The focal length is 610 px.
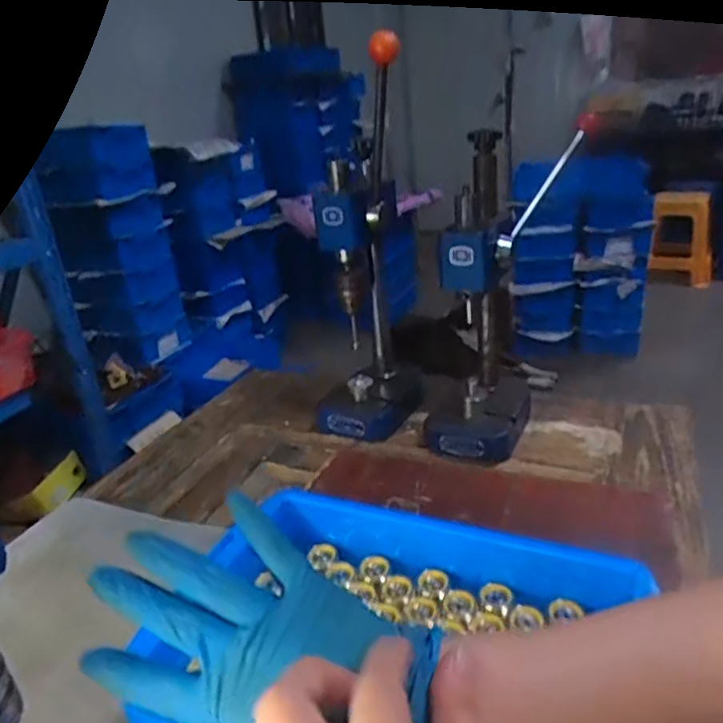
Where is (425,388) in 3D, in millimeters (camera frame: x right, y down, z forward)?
(108, 45, 1014)

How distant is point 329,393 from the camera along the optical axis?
1.053m

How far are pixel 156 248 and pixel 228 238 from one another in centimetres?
39.4

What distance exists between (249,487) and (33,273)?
84.8 cm

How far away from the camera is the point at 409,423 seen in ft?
3.135

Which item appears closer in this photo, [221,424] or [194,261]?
[221,424]

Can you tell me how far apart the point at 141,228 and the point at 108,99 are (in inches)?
19.07

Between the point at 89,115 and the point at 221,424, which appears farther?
the point at 89,115

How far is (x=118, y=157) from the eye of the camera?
167.3cm

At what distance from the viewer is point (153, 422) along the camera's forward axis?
1682 millimetres

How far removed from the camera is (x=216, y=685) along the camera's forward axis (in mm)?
258

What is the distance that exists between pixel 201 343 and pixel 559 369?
1.296 meters

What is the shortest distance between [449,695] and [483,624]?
281 millimetres

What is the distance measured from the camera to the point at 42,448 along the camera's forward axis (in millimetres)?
1556

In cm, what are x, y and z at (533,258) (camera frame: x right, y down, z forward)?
(61.3, -36.5, 215.1)

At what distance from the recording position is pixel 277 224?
2352mm

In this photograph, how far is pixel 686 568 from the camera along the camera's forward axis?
2.073 feet

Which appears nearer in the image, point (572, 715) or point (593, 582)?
point (572, 715)

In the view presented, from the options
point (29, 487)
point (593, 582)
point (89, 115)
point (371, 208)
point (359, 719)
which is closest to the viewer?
point (359, 719)

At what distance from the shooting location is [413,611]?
1.655 ft

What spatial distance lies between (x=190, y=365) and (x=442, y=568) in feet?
5.585

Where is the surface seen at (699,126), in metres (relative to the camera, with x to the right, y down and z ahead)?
(1.191, -0.827, 2.133)

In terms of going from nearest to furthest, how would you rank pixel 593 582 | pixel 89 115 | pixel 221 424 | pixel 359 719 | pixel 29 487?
pixel 359 719, pixel 593 582, pixel 221 424, pixel 29 487, pixel 89 115
